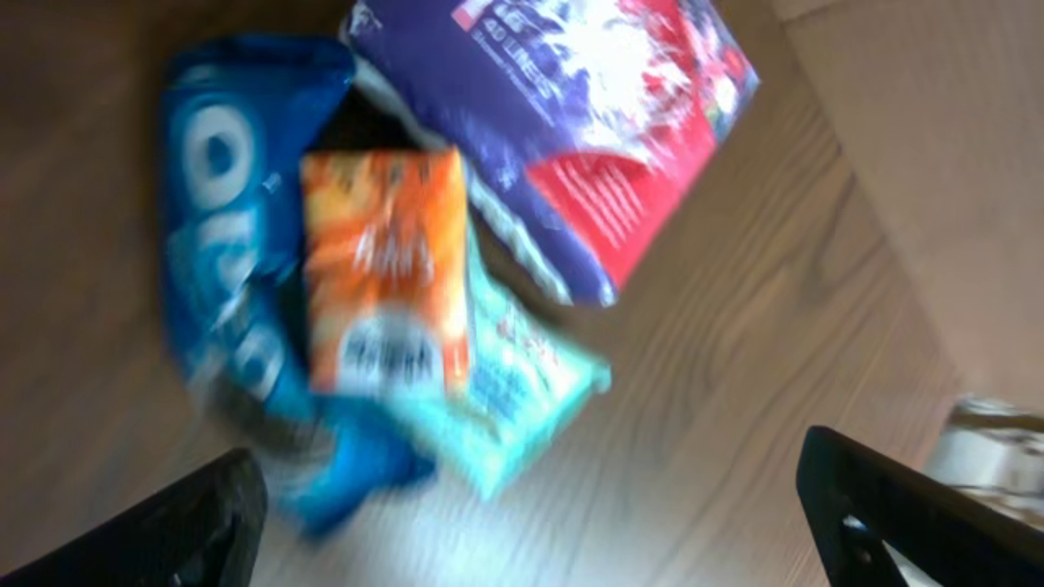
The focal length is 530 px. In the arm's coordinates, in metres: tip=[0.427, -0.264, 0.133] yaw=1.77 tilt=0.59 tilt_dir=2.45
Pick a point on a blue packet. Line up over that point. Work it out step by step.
Blue packet: at (255, 92)
Going straight down, the gripper lands at: (398, 385)
Gap right in the picture ≈ -0.039 m
Gap up in the picture ≈ 0.090 m
Picture right, in the arm's axes = (cos(yaw), sin(yaw)) = (cos(1.77), sin(1.77)) = (-0.198, 0.980)
Picture up, in the arm's axes = (-sin(yaw), cos(yaw)) = (-0.980, -0.198)
Move = gap right × picture right + gap up × picture up = -0.039 × (-0.198, 0.980) + 0.090 × (-0.980, -0.198) = (-0.080, -0.056) m
Goal = tip + move = (0.427, -0.264) + (-0.080, -0.056) = (0.347, -0.320) m
Distance to move = √((-0.080)² + (-0.056)²) = 0.098 m
Lined up before moving (within 0.02 m)? 0.098 ≥ 0.02, so no
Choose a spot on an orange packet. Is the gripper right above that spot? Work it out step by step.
Orange packet: at (385, 196)
Going straight down, the gripper lands at: (398, 385)
Gap right in the picture ≈ -0.003 m
Gap up in the picture ≈ 0.059 m
Picture right, in the arm's axes = (cos(yaw), sin(yaw)) = (cos(1.77), sin(1.77)) = (-0.198, 0.980)
Picture up, in the arm's axes = (-sin(yaw), cos(yaw)) = (-0.980, -0.198)
Move = gap right × picture right + gap up × picture up = -0.003 × (-0.198, 0.980) + 0.059 × (-0.980, -0.198) = (-0.057, -0.015) m
Goal = tip + move = (0.427, -0.264) + (-0.057, -0.015) = (0.370, -0.279) m
Distance to move = √((-0.057)² + (-0.015)²) = 0.059 m
Lined up (within 0.02 m)? 0.059 ≥ 0.02, so no
